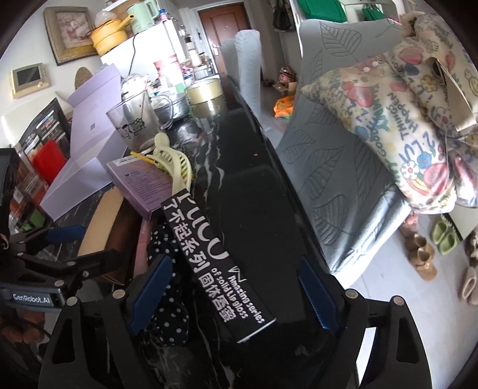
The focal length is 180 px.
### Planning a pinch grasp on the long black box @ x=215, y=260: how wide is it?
2.3 cm

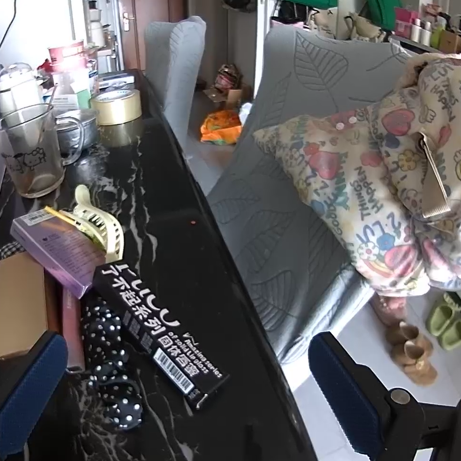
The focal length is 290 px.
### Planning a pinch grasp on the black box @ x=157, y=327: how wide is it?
2.9 cm

